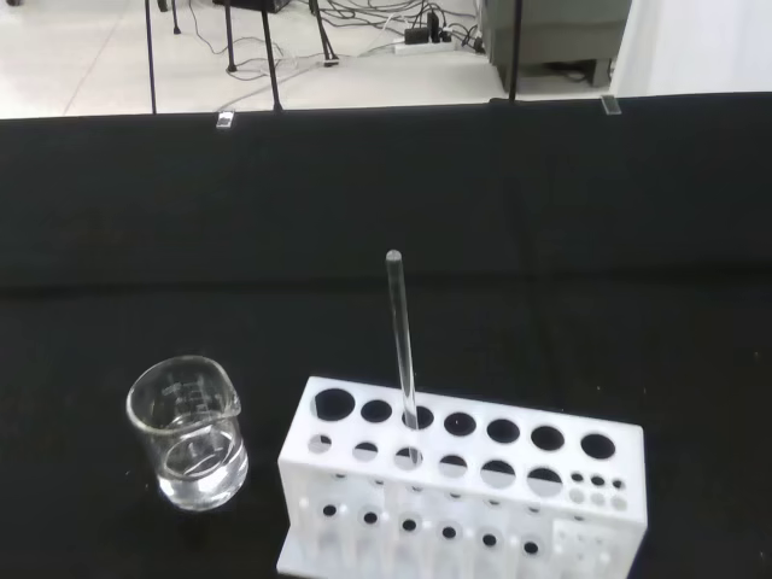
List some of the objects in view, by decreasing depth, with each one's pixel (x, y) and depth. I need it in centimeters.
white power strip: [430, 47], 272.9 cm
black cable: [563, 70], 258.4 cm
metal binder clip: [612, 106], 95.2 cm
metal binder clip: [226, 118], 95.1 cm
glass beaker: [185, 410], 55.3 cm
white test tube rack: [483, 490], 44.6 cm
glass stirring rod: [395, 269], 36.9 cm

